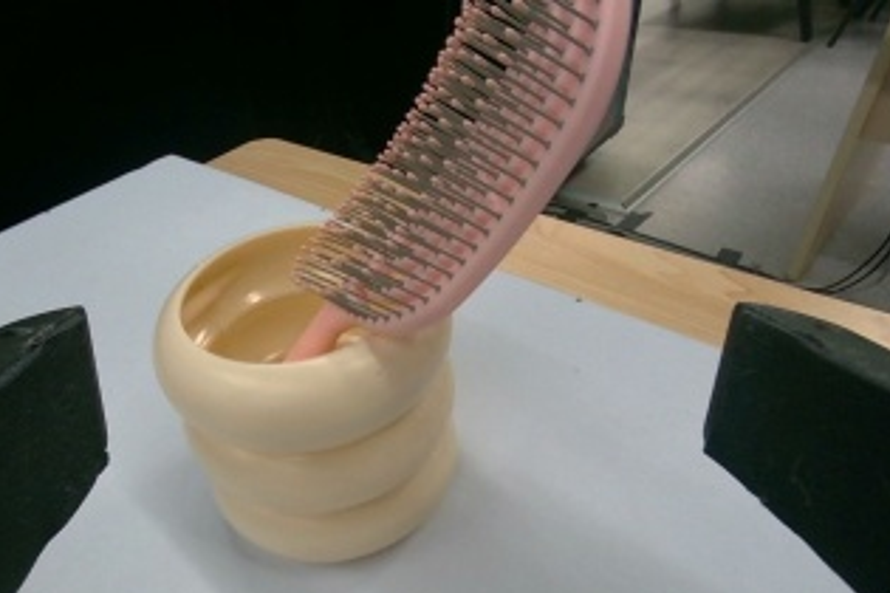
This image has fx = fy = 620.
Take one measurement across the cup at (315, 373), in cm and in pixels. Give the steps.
Real span: about 12.6 cm
Opposite edges: (251, 239), (395, 540)
Span in pixels = sqrt((395 - 251)^2 + (540 - 239)^2) = 334 px
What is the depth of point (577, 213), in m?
1.75
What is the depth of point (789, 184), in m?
1.73
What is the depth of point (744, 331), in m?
0.08
